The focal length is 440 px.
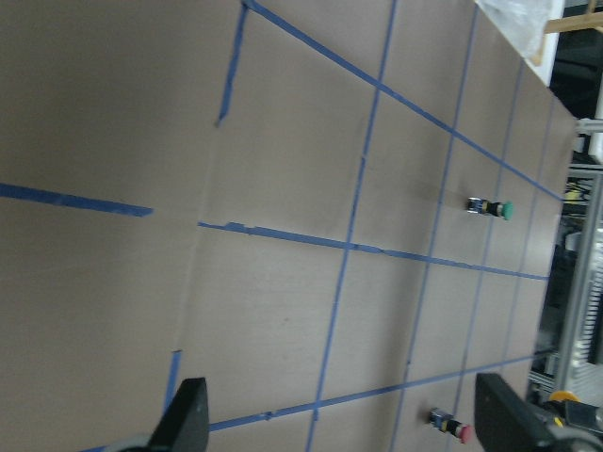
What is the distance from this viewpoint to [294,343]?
1.801ft

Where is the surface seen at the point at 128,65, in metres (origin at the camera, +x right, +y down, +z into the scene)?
(-0.160, -0.145, 0.393)

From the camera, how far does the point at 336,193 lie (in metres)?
0.56

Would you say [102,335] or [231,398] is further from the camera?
[231,398]

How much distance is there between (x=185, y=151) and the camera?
0.43 metres

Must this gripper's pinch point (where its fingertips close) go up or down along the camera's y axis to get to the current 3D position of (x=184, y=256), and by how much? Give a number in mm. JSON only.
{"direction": "up", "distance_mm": 26}

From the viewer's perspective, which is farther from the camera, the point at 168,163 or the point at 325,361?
the point at 325,361

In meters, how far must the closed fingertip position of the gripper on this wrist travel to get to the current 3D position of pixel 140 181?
0.32

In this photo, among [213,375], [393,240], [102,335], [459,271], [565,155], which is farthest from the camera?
[565,155]

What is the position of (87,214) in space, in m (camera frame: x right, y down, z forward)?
(-0.196, -0.010, 0.390)

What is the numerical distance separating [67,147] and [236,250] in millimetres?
193

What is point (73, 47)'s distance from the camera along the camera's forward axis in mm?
366

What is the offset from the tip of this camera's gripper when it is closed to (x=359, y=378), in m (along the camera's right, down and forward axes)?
(0.066, 0.162, 0.468)

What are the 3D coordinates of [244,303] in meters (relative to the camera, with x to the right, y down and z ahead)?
(-0.070, 0.090, 0.499)

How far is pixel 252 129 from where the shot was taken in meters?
0.47

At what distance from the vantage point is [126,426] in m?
0.44

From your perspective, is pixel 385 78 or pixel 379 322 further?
pixel 379 322

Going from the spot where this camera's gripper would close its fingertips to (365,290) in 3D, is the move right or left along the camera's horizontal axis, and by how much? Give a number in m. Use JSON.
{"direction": "right", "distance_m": 0.071}

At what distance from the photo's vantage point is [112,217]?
1.322ft

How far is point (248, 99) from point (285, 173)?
0.306ft

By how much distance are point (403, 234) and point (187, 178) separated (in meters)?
0.34

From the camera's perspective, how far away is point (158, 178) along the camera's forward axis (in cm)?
42.3

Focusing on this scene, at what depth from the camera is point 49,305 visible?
0.38m

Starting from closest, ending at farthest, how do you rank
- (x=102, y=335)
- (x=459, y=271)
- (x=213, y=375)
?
(x=102, y=335) < (x=213, y=375) < (x=459, y=271)

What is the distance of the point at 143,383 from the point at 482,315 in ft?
1.99

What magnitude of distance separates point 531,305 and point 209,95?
793 millimetres
